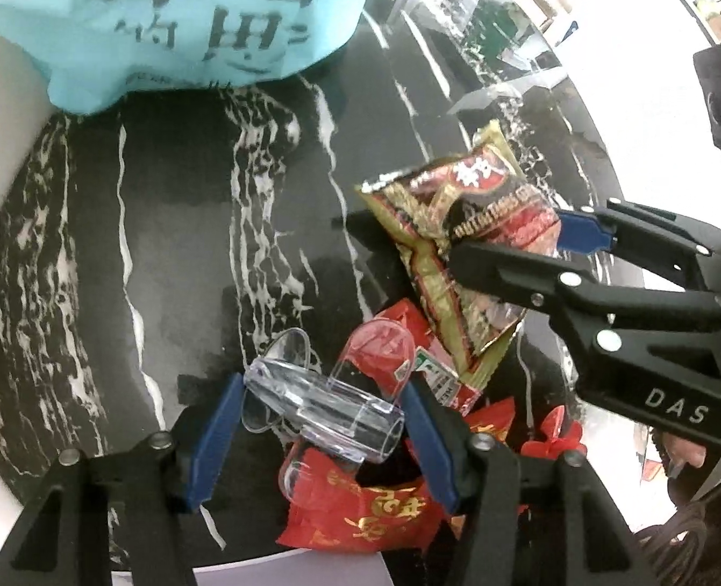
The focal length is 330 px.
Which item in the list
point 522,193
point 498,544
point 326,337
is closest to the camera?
point 498,544

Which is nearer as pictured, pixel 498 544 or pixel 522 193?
pixel 498 544

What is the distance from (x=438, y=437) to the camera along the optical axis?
0.264 ft

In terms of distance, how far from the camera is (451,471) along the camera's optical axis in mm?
69

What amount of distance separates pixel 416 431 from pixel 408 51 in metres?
0.229

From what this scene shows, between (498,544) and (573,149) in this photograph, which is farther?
(573,149)

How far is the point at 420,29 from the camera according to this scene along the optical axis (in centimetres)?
18.8

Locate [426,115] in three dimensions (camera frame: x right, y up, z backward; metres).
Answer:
(0.043, 0.109, -0.180)

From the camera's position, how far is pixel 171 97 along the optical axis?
151 millimetres

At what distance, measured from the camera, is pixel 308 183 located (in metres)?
0.170

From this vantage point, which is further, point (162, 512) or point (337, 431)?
point (337, 431)

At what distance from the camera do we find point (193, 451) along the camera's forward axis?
0.069 meters

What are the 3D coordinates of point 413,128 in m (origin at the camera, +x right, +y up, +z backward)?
(0.033, 0.097, -0.179)

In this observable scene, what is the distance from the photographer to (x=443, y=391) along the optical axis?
5.74 inches

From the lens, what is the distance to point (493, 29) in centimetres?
19.3

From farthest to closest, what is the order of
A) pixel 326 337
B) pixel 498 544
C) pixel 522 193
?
pixel 326 337
pixel 522 193
pixel 498 544

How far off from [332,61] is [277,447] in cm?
23.7

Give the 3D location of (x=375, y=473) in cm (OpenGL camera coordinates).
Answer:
(1.0, -9.8, -16.2)

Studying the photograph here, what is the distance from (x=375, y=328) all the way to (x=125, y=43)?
17.0 centimetres

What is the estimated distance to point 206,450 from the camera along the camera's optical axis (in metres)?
0.073

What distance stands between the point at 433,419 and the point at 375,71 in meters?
0.202

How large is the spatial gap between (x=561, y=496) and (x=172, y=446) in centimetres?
9.6

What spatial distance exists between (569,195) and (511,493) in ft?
0.705
